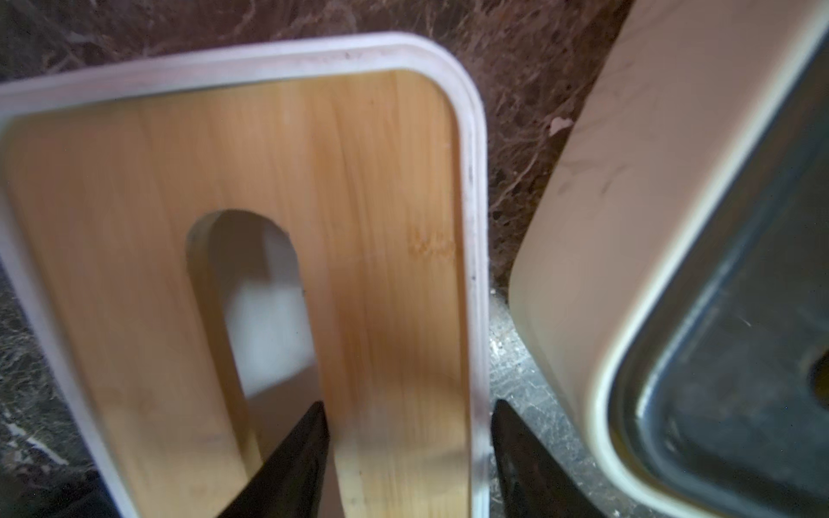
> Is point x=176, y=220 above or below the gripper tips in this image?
In the image, point x=176, y=220 is above the gripper tips.
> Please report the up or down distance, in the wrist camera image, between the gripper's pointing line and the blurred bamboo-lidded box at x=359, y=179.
71 mm up in the tool frame.
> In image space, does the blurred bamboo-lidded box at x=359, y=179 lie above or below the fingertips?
The blurred bamboo-lidded box at x=359, y=179 appears above the fingertips in the shot.
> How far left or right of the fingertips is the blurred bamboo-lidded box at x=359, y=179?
Approximately 11 mm to the left.
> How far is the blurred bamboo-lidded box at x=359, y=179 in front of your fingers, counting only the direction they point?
About 6 mm, forward only.
